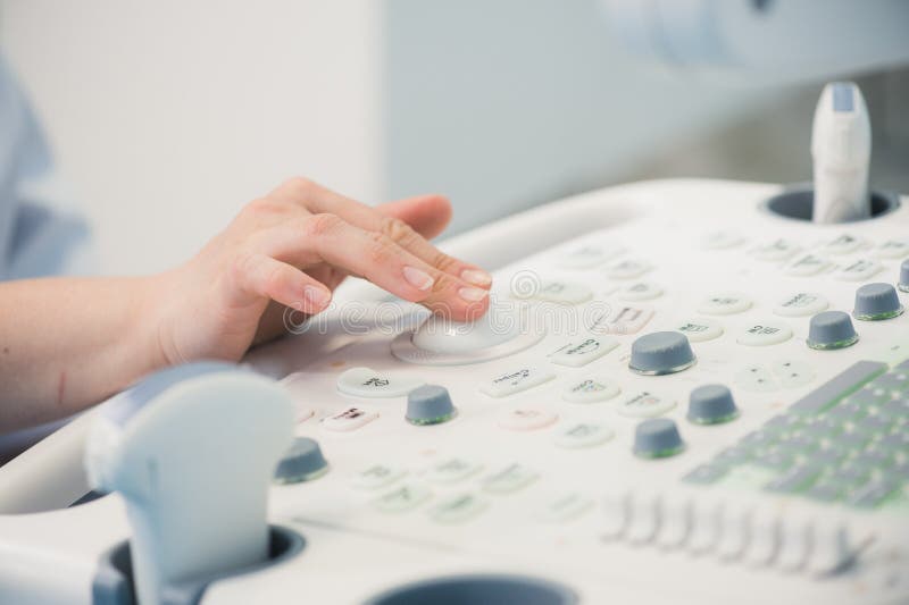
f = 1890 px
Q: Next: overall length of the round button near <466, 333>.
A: 0.049m
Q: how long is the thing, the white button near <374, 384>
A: 0.038m
